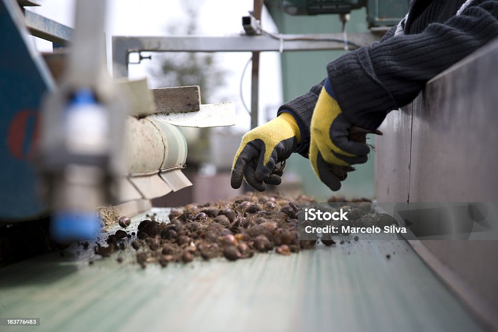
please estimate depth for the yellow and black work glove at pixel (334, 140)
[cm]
98.3cm

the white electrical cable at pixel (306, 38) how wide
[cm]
0.6cm

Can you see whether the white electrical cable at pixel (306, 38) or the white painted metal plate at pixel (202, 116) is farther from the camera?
the white electrical cable

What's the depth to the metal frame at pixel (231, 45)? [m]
1.652m

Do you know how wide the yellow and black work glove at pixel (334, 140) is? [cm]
10.6cm

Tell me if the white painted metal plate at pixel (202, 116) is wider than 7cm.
no

